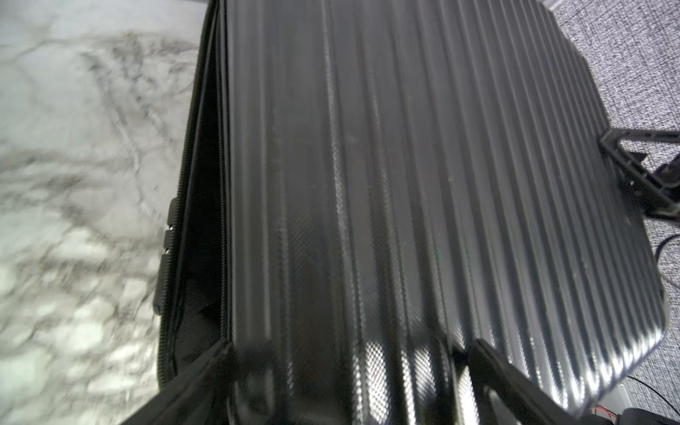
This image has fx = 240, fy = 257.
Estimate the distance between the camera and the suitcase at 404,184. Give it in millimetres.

99

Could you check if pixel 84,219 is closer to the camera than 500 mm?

yes

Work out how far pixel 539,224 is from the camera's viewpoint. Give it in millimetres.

139

